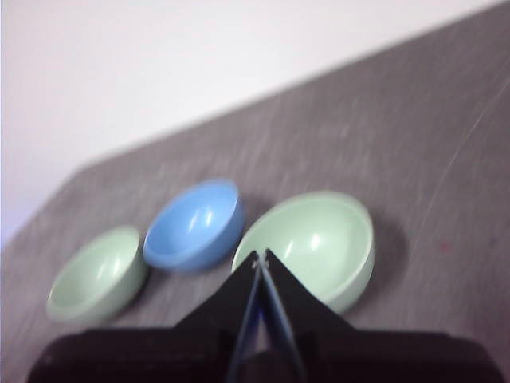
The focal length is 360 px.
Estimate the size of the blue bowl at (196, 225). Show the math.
Actual size ≈ 12.9 cm
Edge pixels: (150, 264), (239, 198)
Size in pixels = √((239 − 150)² + (264 − 198)²) = 111 px
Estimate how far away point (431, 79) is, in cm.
52.5
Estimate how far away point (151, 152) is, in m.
0.873
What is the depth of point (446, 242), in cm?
32.0
